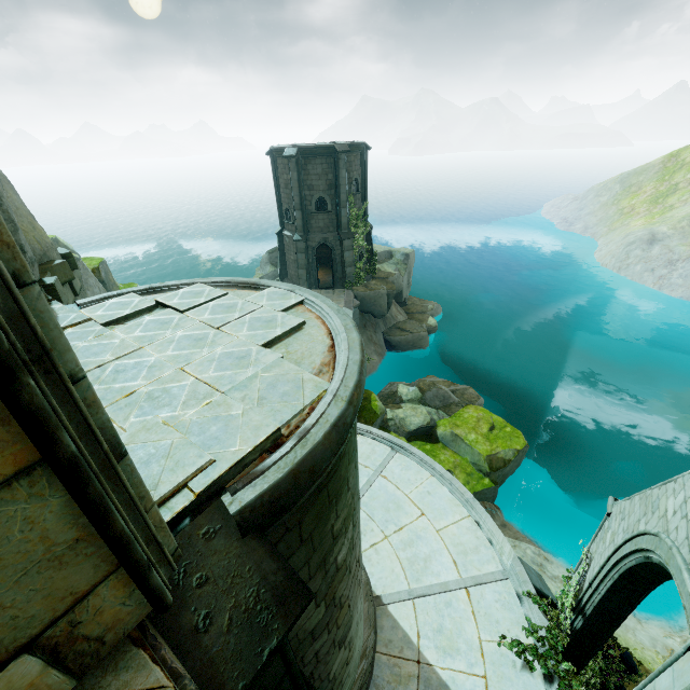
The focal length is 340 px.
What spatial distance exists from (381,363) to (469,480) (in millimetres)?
12899

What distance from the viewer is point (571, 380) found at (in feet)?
113

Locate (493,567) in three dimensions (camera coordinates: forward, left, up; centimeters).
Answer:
(950, -408, -613)

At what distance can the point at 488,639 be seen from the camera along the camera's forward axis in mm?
8172

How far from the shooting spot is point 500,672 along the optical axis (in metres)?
7.68

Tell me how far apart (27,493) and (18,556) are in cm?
27

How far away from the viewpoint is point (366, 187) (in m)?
26.1

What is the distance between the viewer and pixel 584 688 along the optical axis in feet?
31.7

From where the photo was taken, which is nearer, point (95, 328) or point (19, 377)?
point (19, 377)

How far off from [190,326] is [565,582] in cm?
1192

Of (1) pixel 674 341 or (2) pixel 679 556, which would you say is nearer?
(2) pixel 679 556

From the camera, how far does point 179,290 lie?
646 centimetres

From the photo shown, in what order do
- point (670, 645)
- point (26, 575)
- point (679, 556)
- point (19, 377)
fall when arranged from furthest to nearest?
1. point (670, 645)
2. point (679, 556)
3. point (26, 575)
4. point (19, 377)

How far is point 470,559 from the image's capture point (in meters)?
9.72

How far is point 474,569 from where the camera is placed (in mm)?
9477

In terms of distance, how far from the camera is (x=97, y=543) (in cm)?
157

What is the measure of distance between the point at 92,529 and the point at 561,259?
65614 mm

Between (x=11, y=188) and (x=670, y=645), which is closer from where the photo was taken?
(x=11, y=188)

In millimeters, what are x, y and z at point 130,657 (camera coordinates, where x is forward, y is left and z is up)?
(1791, 1111, -1620)

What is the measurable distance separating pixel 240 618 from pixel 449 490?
10561 mm

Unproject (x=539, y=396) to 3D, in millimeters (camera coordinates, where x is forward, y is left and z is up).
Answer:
(33906, -19125, -5033)

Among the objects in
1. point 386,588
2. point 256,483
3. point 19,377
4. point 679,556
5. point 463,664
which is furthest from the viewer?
point 386,588

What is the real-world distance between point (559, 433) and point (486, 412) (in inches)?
617
